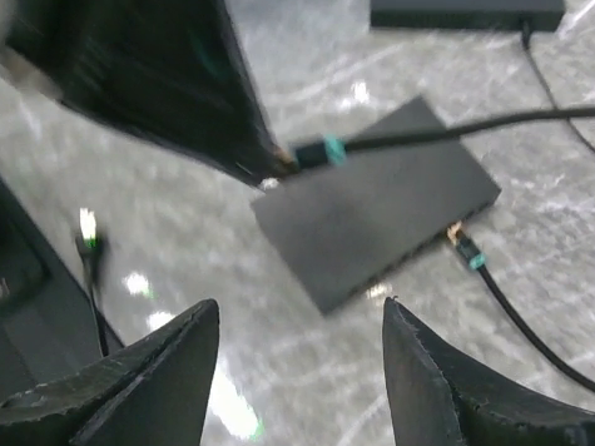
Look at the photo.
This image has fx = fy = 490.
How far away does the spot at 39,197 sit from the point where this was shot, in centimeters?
Approx. 43.1 cm.

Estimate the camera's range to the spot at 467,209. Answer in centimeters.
Approx. 34.9 cm.

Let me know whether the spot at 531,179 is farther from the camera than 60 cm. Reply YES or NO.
NO.

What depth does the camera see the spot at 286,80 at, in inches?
Approx. 17.2 in.

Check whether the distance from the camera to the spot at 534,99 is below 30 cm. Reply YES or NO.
NO.

